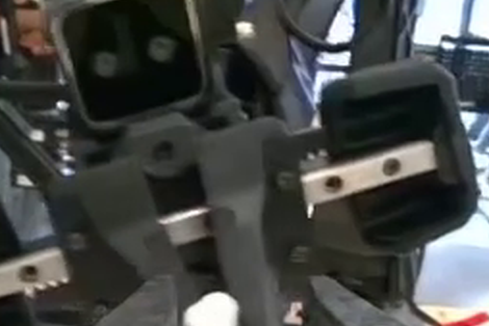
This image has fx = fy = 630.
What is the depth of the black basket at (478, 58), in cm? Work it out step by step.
Real span ≈ 42.9 cm
Edge pixels: (476, 37), (476, 110)
Span in pixels = 110 - 37 = 73 px
Distance from the camera = focal length × real span / span in pixels = 630 × 42.9 / 73 = 370.2 cm
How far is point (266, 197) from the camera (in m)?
0.181
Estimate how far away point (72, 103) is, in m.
0.201
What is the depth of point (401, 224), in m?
0.214
